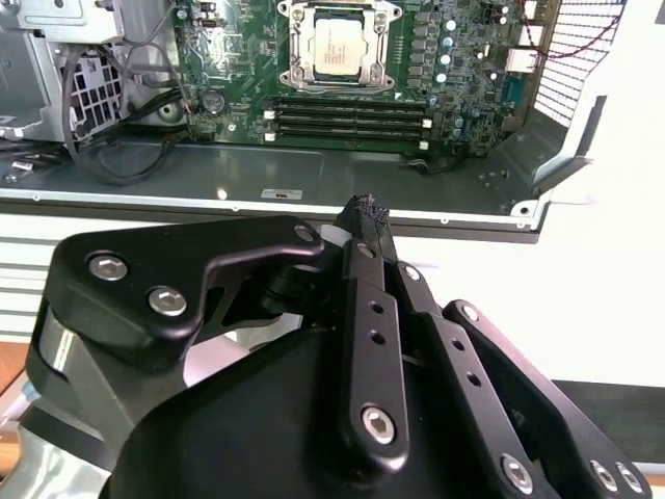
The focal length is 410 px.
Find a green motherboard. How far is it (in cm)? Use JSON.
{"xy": [409, 77], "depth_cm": 36.3}
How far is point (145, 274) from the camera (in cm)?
7.8
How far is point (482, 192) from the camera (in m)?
0.332
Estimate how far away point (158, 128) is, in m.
0.417
